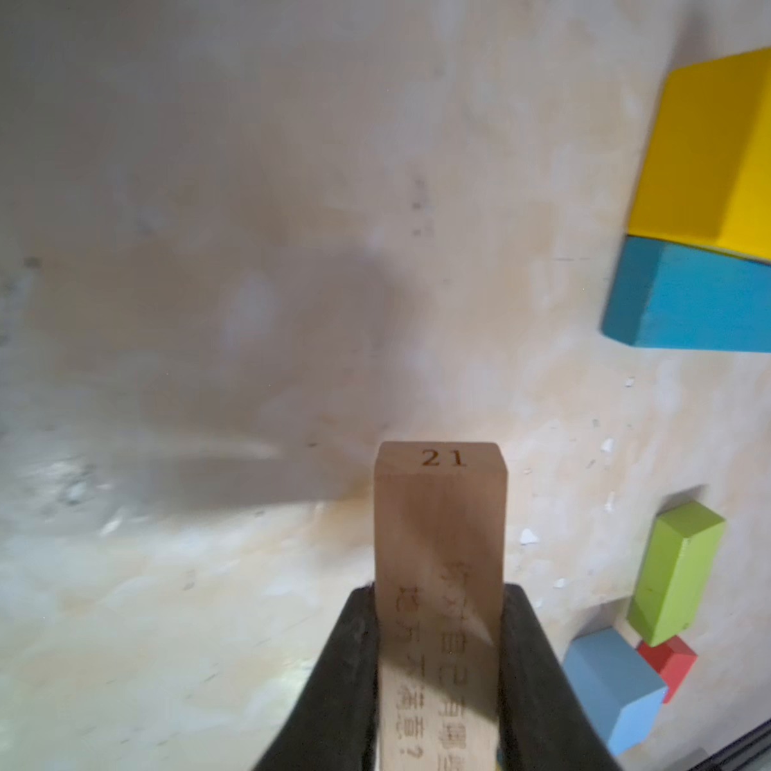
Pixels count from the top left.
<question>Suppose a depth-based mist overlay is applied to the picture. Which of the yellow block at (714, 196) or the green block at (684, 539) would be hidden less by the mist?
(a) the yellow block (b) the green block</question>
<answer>a</answer>
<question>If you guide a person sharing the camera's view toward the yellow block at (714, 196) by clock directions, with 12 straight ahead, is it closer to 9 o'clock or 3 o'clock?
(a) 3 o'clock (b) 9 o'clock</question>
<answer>a</answer>
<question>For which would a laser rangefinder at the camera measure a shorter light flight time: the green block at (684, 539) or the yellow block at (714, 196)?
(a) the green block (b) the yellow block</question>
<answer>b</answer>
